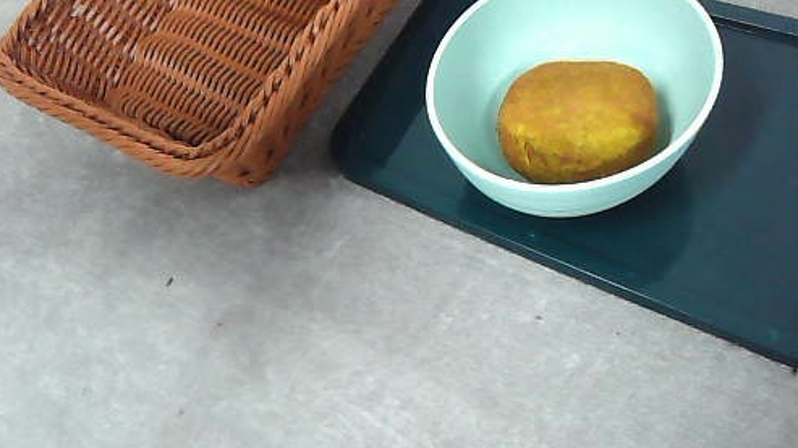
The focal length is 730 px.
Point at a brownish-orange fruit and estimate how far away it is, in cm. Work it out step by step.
Location: (577, 118)
Edge pixels: (497, 122), (657, 122)
Size in pixels = 657 - 497 = 160 px
Actual size ≈ 6.7 cm
Distance from the camera = focal length · actual size / size in pixels = 730 · 6.7 / 160 = 30.6 cm
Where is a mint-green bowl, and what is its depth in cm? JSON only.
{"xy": [471, 125], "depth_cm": 34.7}
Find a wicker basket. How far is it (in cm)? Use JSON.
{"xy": [195, 62], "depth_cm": 45.0}
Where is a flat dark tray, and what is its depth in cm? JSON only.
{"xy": [759, 254], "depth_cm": 31.5}
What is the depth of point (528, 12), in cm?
34.6
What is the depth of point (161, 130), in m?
0.428
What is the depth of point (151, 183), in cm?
43.2
